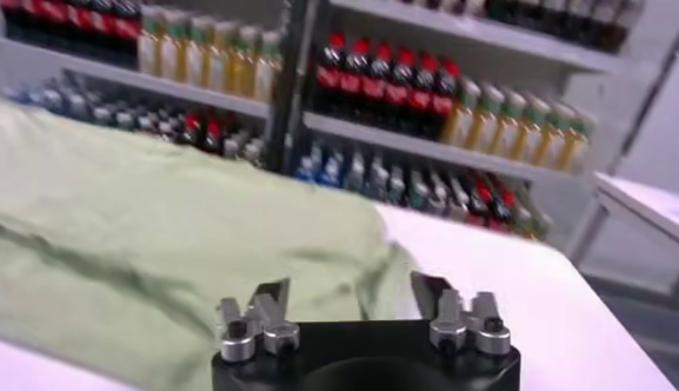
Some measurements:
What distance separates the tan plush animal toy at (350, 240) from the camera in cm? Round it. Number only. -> no tan plush animal toy in view
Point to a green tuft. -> green tuft not visible
How far do you reckon the surface at (531, 86) is from the surface at (226, 250) in cm? Round it. Number only. -> 143
Find the shirt and give the pixel. -> (139, 230)
